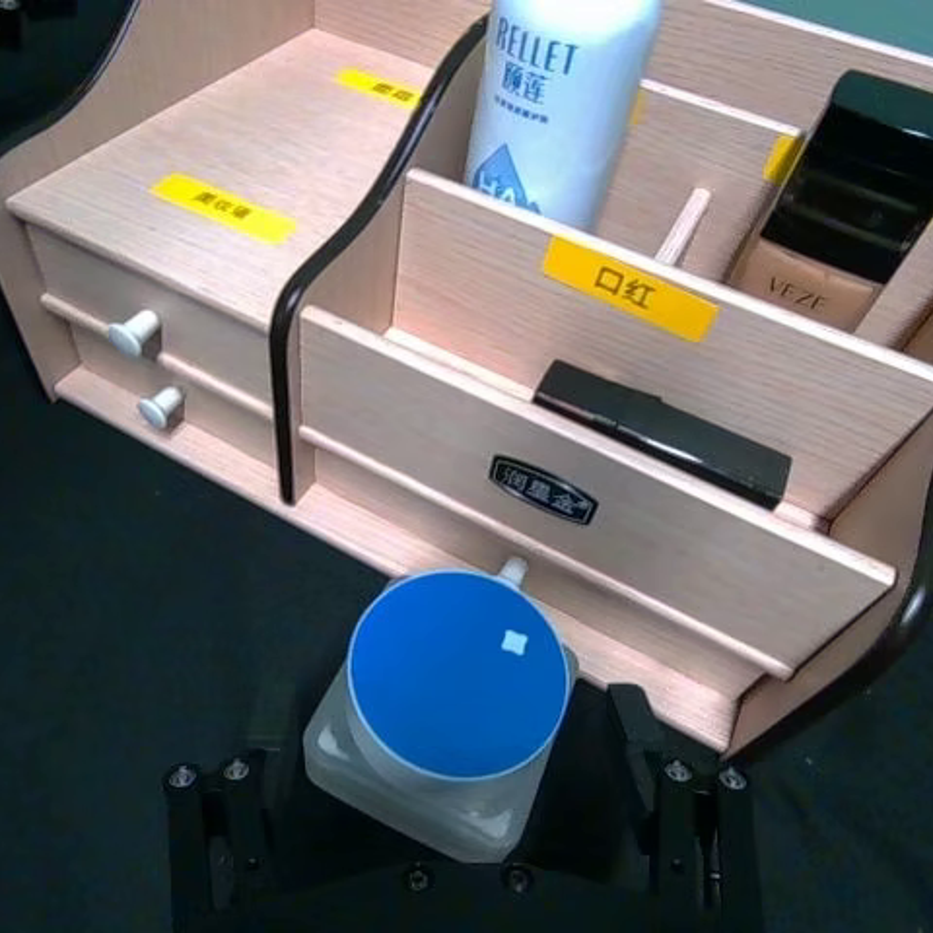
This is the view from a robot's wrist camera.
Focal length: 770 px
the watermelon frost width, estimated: 51 millimeters
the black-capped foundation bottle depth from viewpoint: 197 millimeters
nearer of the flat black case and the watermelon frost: the watermelon frost
